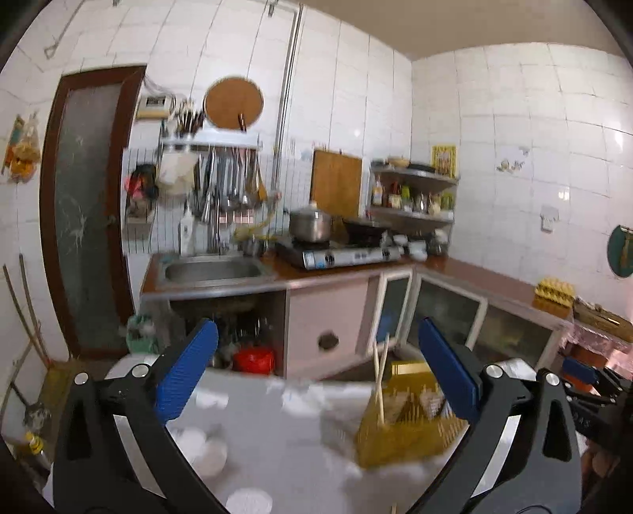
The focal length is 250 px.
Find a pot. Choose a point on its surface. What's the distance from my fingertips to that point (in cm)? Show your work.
Where the fingertips would meet: at (316, 315), depth: about 13.1 cm
Pot: at (311, 225), depth: about 127.0 cm
Forward = object depth - fingertip depth = 127.0 - 13.1 = 113.9 cm
Right of the fingertips: about -2.8 cm
Down from the fingertips: about -17.1 cm
Straight-line distance = sqrt(forward^2 + right^2 + down^2) = sqrt(113.9^2 + (-2.8)^2 + (-17.1)^2) = 115.2 cm
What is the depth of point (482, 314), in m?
1.114
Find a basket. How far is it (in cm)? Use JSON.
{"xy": [414, 438], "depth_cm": 23.9}
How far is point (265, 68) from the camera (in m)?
1.244
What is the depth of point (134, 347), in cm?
88.1
